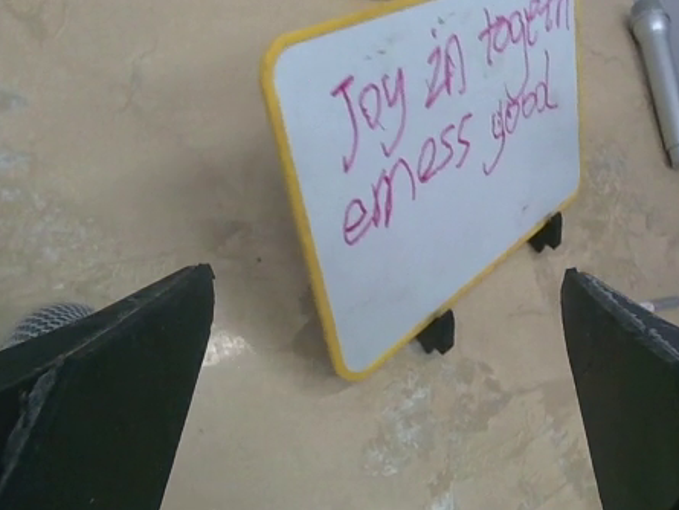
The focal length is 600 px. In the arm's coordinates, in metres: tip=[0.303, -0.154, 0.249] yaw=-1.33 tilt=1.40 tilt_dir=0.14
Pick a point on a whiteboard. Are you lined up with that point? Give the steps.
Whiteboard: at (424, 112)
Where the gripper would land, going straight down: (189, 417)
Gap right in the picture ~ 0.086 m
Gap up in the picture ~ 0.167 m
Picture right, in the arm's axes = (cos(yaw), sin(yaw)) = (cos(-1.33), sin(-1.33)) = (0.238, -0.971)
Picture up, in the arm's axes = (-sin(yaw), cos(yaw)) = (0.971, 0.238)
Move = gap right * picture right + gap up * picture up = 0.086 * (0.238, -0.971) + 0.167 * (0.971, 0.238) = (0.183, -0.044) m
New position = tip + move = (0.303, -0.154) + (0.183, -0.044) = (0.486, -0.198) m
Length of the move = sqrt(0.183**2 + (-0.044)**2) = 0.188 m
Lined up (within 0.02 m)? 0.188 >= 0.02, so no
